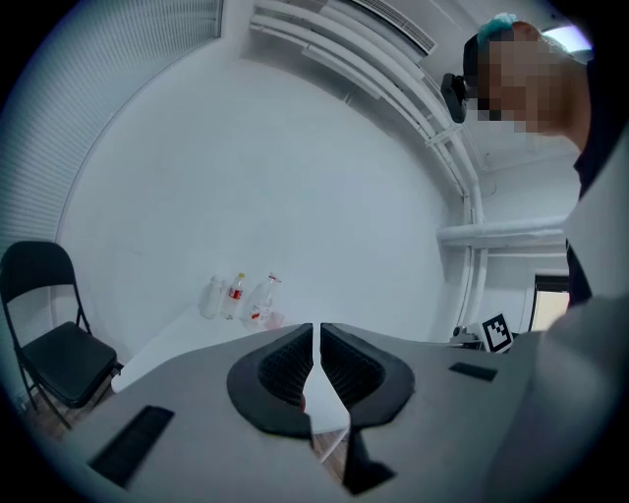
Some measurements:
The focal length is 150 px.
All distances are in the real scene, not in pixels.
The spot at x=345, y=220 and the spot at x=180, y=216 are 37.7 inches apart.
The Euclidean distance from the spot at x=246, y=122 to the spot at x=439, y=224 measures 89.5 inches.
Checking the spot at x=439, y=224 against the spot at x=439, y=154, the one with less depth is the spot at x=439, y=154.
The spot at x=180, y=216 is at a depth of 22.8 inches.
